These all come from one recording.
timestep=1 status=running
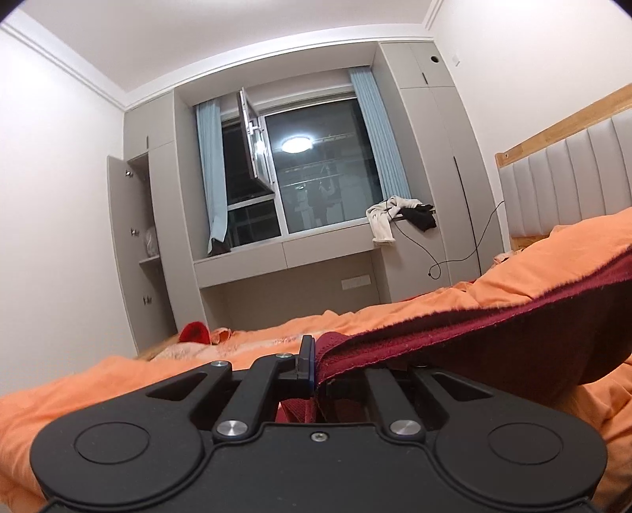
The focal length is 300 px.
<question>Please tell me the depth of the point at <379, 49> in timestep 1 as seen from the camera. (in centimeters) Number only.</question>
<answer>208</answer>
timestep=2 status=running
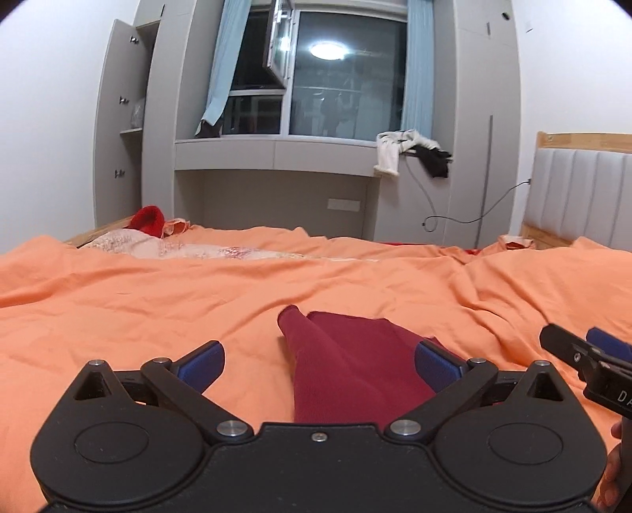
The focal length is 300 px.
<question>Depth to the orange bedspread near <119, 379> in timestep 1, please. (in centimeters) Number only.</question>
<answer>62</answer>
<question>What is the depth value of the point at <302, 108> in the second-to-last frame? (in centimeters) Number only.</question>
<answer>276</answer>
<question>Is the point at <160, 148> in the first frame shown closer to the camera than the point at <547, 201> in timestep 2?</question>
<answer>No</answer>
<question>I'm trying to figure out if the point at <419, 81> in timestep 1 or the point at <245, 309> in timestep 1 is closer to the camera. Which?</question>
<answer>point at <419, 81> in timestep 1</answer>
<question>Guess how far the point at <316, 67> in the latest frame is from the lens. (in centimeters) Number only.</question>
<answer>224</answer>
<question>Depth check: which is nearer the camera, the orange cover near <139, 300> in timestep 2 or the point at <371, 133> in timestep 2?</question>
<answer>orange cover near <139, 300> in timestep 2</answer>
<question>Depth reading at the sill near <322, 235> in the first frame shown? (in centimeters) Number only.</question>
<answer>211</answer>
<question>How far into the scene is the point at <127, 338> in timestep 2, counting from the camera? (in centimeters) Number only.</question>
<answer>37</answer>
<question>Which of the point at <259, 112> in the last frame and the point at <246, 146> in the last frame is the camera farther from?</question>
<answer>point at <259, 112> in the last frame</answer>
